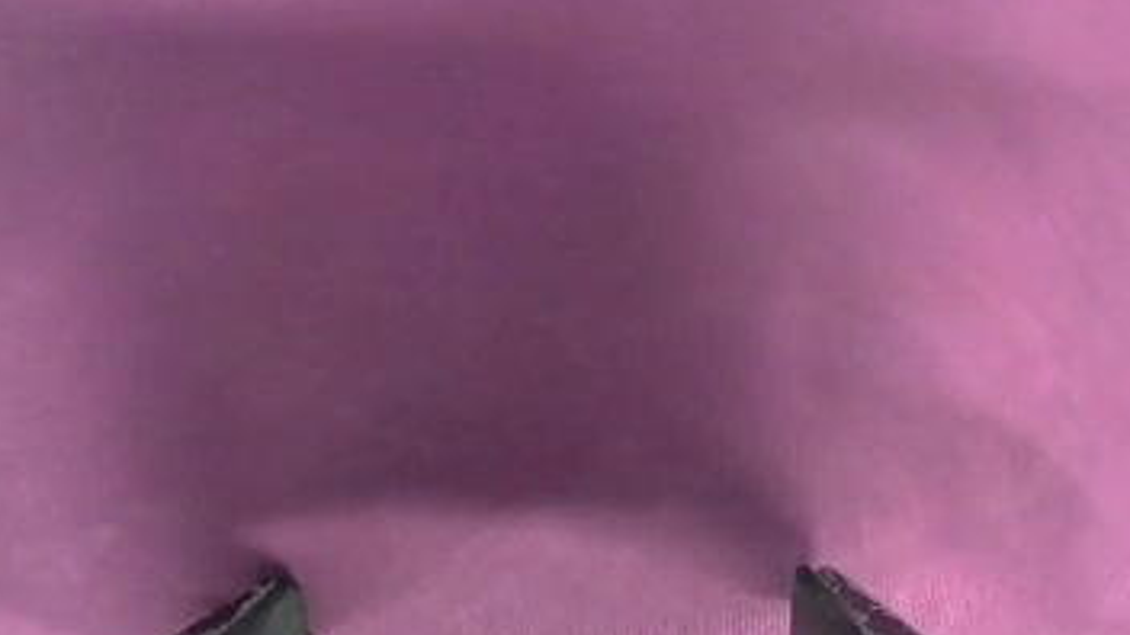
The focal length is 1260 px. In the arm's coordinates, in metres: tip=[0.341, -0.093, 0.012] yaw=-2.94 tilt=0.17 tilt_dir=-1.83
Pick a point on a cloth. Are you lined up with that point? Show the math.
Cloth: at (544, 126)
Going straight down, the gripper lands at: (542, 585)
Gap right in the image ~ 0.001 m
Gap up in the image ~ 0.062 m
Image right, in the arm's axes = (cos(yaw), sin(yaw)) = (cos(-2.94), sin(-2.94)) = (-0.980, -0.200)
Image up, in the arm's axes = (-sin(yaw), cos(yaw)) = (0.200, -0.980)
Move = gap right * image right + gap up * image up = 0.001 * (-0.980, -0.200) + 0.062 * (0.200, -0.980) = (0.011, -0.061) m
Target = tip + move = (0.341, -0.093) + (0.011, -0.061) = (0.352, -0.154) m
Distance to move = sqrt(0.011**2 + (-0.061)**2) = 0.062 m
Lined up (within 0.02 m)? 0.062 >= 0.02, so no
